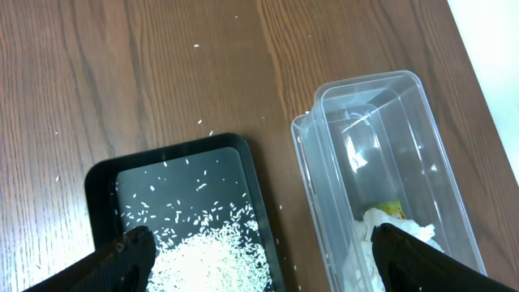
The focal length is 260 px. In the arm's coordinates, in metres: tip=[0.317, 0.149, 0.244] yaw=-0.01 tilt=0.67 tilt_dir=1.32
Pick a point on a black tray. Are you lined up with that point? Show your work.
Black tray: at (122, 177)
Spot straight below the gripper: (222, 209)
Gap right in the picture ≈ -0.125 m
Gap up in the picture ≈ 0.039 m
Picture right, in the arm's axes = (cos(yaw), sin(yaw)) = (cos(-0.01), sin(-0.01)) = (1.000, -0.010)
Picture up, in the arm's axes = (-sin(yaw), cos(yaw)) = (0.010, 1.000)
Move = gap right × picture right + gap up × picture up = -0.125 × (1.000, -0.010) + 0.039 × (0.010, 1.000) = (-0.125, 0.040) m
New position = tip + move = (0.317, 0.149) + (-0.125, 0.040) = (0.192, 0.189) m
Length of the move = √((-0.125)² + 0.040²) = 0.131 m
Lined up (within 0.02 m)? 0.131 ≥ 0.02, so no
